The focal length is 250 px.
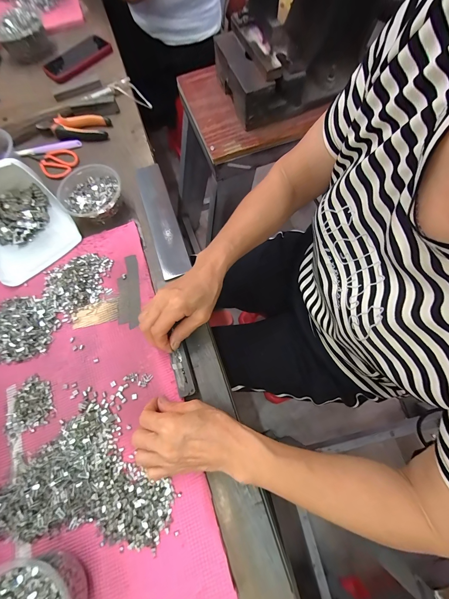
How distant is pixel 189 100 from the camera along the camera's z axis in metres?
0.615

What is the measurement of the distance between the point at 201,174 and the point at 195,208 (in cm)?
19.6

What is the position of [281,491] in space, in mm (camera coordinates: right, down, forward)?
(59, 198, 262)

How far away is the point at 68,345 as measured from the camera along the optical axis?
0.381m

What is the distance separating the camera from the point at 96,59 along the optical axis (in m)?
0.616

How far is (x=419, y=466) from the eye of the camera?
0.850 feet

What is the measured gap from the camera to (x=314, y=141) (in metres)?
0.329

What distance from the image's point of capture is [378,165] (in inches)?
9.24

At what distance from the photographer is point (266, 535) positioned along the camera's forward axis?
0.994ft

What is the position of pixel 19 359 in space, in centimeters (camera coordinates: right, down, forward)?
(-30.2, 8.9, 37.4)

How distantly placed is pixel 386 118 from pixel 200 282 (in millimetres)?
244

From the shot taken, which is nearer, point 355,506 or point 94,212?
point 355,506

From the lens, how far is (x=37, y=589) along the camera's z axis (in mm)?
247

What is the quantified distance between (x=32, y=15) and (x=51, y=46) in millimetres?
62

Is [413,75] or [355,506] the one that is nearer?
[413,75]

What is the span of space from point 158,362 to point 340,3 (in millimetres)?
674

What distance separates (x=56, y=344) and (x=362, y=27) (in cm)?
78.4

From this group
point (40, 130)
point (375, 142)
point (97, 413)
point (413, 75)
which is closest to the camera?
point (413, 75)

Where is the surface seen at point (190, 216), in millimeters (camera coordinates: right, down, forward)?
(-156, -378, 1152)

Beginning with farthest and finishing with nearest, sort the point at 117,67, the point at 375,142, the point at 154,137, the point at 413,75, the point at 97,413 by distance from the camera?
the point at 154,137 > the point at 117,67 > the point at 97,413 > the point at 375,142 > the point at 413,75

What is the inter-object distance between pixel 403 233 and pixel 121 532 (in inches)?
17.17

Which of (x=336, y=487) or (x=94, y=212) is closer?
(x=336, y=487)

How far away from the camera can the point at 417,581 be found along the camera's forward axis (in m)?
0.347
